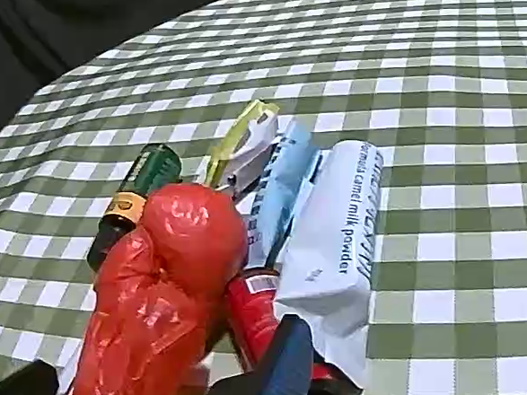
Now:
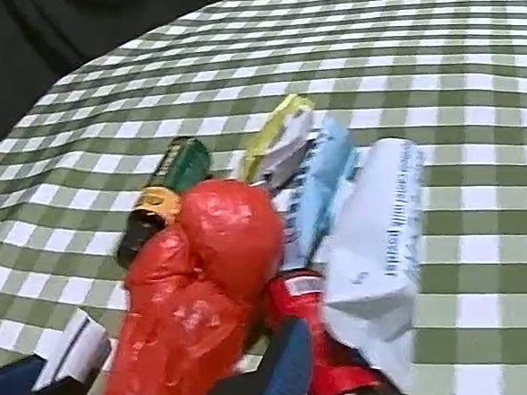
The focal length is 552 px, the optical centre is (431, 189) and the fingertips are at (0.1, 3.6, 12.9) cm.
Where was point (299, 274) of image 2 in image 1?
[257, 273]
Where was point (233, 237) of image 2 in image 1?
[195, 238]
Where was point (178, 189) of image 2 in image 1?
[146, 194]
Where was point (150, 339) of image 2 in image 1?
[115, 337]
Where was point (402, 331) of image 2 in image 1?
[357, 327]
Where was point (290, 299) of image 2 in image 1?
[249, 297]
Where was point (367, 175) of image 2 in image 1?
[326, 177]
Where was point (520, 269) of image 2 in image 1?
[475, 266]
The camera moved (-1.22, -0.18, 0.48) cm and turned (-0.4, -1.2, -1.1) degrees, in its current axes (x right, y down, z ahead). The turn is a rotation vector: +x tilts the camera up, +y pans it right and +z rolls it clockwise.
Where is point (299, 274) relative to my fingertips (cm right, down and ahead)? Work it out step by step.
Same point in image 1: (257, 273)
Lens distortion: too large to triangulate
Estimated depth ≈ 17.6 cm
Right of the camera = (x − centre x) × depth ÷ focal length = (299 − 431) × 17.6 ÷ 552 = -4.2 cm
Down from the camera = (y − centre y) × depth ÷ focal length = (274 − 189) × 17.6 ÷ 552 = 2.7 cm
From the fingertips = (right, down, depth) − fingertips = (-4.2, 2.7, 17.6) − (0.1, 3.6, 12.9) = (-4.3, -0.9, 4.7) cm
Is that point where the fingertips would close? no
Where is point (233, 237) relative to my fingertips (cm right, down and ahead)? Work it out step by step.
Same point in image 1: (195, 238)
Lens distortion: too large to triangulate
Estimated depth ≈ 16.7 cm
Right of the camera ≈ -6.3 cm
Down from the camera ≈ 1.5 cm
From the fingertips = (right, down, depth) − fingertips = (-6.3, 1.5, 16.7) − (0.1, 3.6, 12.9) = (-6.4, -2.1, 3.8) cm
Is that point where the fingertips would close? no
